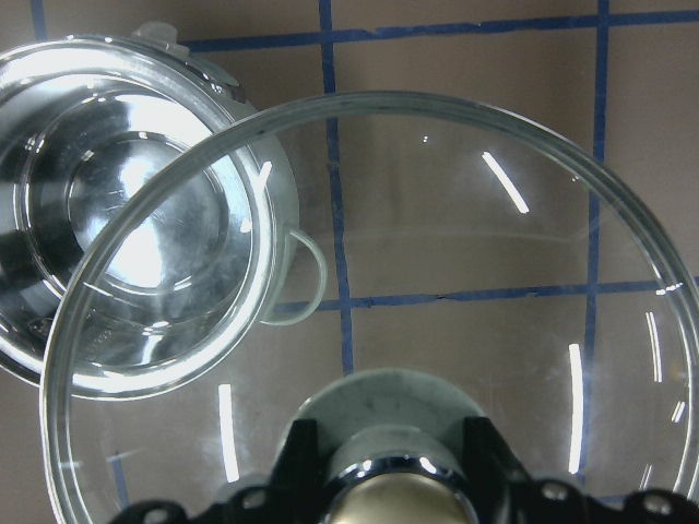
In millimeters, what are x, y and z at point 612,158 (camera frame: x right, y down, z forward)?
(233, -92, 453)

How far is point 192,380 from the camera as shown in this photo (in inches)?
14.57

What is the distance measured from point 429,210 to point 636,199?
0.258 m

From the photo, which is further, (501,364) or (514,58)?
(501,364)

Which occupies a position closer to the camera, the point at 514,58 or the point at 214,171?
the point at 214,171

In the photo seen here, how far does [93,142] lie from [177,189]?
26.1 centimetres

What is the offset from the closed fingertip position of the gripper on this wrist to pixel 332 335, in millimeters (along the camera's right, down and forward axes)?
(-30, 12, 323)

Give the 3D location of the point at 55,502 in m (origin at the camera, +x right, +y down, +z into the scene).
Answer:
(-0.106, 0.086, 0.180)

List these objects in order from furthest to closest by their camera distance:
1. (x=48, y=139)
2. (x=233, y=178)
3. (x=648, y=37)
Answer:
(x=648, y=37) > (x=48, y=139) > (x=233, y=178)

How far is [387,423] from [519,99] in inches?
14.90

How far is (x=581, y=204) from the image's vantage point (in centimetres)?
43.9

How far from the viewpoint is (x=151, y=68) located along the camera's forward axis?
311 millimetres

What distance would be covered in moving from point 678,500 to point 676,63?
1.483 feet

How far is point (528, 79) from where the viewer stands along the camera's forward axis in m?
0.437

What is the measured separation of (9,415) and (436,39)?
0.539 m

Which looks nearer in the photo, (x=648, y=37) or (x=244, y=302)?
(x=244, y=302)

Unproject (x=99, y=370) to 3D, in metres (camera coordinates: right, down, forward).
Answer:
(-0.167, 0.072, 0.337)

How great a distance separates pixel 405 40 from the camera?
1.408 feet

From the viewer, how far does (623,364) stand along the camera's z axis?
0.437 meters

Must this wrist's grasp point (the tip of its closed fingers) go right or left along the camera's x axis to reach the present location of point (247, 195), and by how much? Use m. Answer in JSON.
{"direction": "left", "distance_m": 0.078}

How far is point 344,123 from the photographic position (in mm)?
420

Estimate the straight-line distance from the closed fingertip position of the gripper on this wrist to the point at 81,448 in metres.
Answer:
0.115

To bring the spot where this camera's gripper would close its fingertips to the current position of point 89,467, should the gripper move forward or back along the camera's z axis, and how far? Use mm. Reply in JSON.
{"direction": "forward", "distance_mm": 27}

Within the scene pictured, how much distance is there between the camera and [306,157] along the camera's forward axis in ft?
1.422

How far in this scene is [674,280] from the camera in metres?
0.186

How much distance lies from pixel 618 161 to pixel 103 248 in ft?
1.424

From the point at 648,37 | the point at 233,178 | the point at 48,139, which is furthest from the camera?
the point at 648,37
